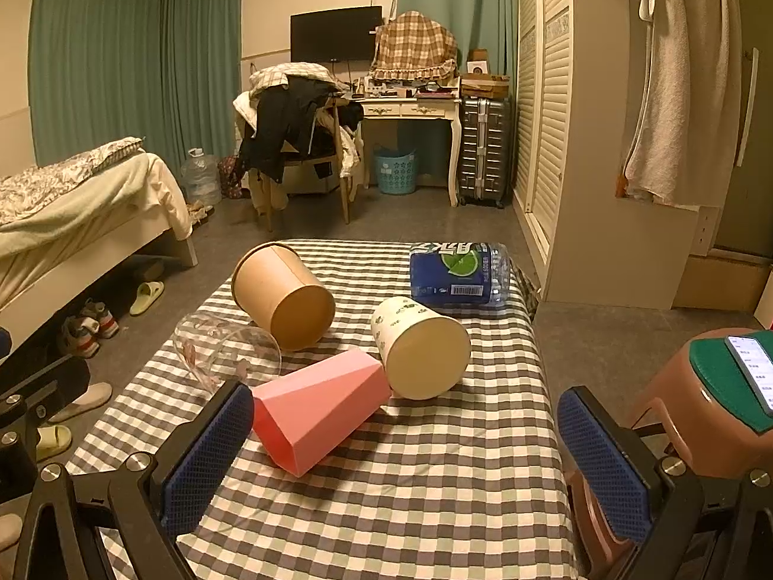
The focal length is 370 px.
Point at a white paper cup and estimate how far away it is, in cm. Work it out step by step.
Pixel: (425, 348)
Opposite edges: (382, 357), (465, 329)
Span in the image = sqrt((465 - 382)^2 + (357 - 329)^2) = 88 px
Actual span ≈ 6.7 cm
Depth = focal length * actual span / span in the image = 370 * 6.7 / 88 = 28.2 cm
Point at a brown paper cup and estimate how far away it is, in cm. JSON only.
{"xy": [274, 287], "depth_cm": 32.1}
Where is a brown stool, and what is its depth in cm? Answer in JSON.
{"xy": [705, 434], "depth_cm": 30.6}
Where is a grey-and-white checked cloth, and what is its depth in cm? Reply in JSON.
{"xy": [429, 533], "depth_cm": 18.5}
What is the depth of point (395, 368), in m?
0.268
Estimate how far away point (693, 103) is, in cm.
83.2
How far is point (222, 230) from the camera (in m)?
2.054
